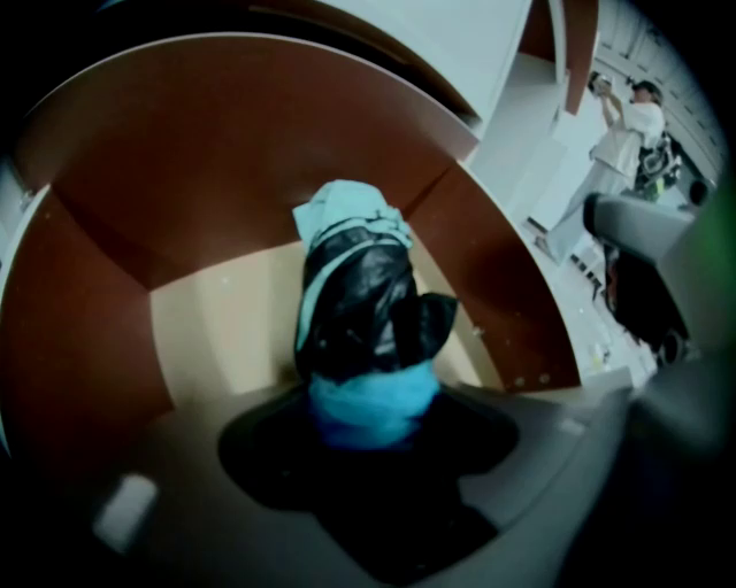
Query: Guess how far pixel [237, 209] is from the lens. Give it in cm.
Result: Maybe 7.9 cm.
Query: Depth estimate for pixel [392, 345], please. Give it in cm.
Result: The camera is 4.9 cm from pixel [392, 345].
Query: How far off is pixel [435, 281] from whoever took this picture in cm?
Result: Somewhere near 20.0 cm.
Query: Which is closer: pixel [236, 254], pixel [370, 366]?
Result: I'd say pixel [370, 366].
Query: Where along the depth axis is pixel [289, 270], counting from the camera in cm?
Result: 12.5 cm, roughly.
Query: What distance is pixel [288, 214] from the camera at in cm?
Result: 10.7 cm or so.
